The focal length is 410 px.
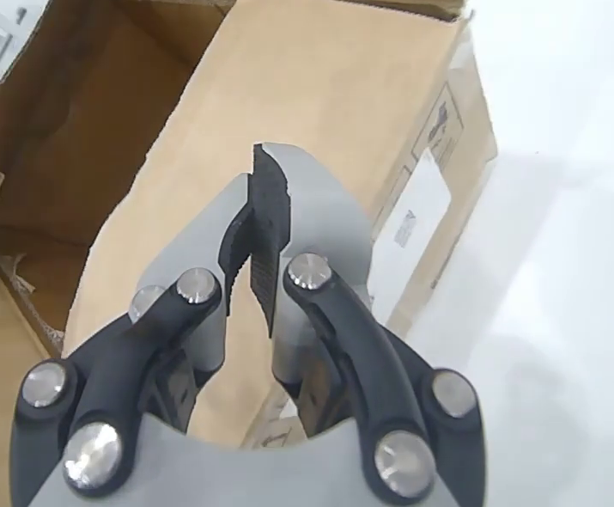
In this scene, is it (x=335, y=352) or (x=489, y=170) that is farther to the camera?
(x=489, y=170)

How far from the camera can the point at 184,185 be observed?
0.196m

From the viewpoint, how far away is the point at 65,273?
32.8 centimetres

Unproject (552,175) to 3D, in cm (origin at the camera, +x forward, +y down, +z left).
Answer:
(27.8, -5.0, -16.0)

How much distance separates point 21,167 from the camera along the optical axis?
1.025 ft

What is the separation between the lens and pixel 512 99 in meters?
0.294

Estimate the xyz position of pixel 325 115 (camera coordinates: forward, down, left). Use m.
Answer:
(0.169, -0.057, -0.007)

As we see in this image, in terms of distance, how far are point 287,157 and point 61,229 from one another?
1.137 ft

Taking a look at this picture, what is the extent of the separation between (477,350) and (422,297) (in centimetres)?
4.7

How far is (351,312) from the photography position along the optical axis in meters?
0.081

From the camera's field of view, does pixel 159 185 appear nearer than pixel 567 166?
Yes

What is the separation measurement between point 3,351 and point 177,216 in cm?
14.7

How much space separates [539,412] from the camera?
0.874 feet

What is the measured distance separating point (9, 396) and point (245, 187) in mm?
202

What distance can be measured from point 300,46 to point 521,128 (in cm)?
18.8

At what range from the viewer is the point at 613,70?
10.50 inches

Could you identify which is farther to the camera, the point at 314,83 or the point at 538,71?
the point at 538,71

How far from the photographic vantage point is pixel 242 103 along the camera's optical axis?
7.44 inches

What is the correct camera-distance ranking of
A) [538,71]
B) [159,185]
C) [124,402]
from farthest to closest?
[538,71] > [159,185] > [124,402]

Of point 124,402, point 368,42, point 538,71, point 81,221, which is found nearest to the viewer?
point 124,402

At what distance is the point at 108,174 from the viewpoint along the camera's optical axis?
1.228 feet

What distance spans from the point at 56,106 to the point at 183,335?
0.323 m

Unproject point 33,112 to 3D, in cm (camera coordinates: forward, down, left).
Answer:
(29.5, -11.0, 22.1)
